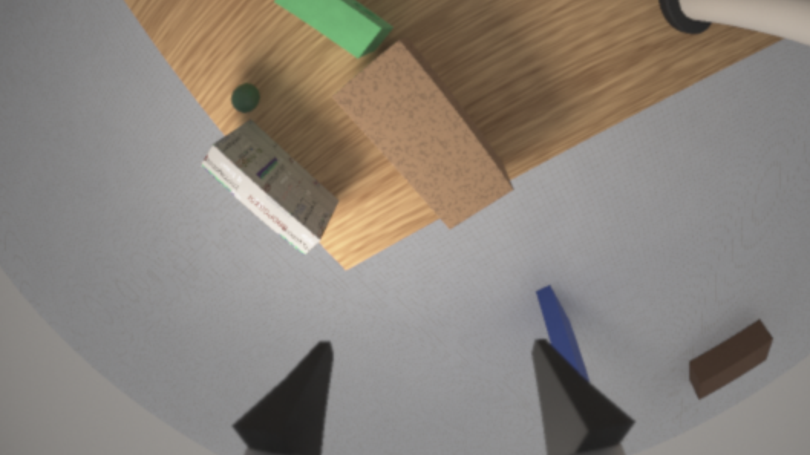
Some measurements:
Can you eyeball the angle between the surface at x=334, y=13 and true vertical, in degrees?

90 degrees

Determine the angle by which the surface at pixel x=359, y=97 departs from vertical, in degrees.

90 degrees

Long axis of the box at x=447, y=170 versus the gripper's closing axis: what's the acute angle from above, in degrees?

53 degrees

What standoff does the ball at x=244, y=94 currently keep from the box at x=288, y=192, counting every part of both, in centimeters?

1.5 centimetres

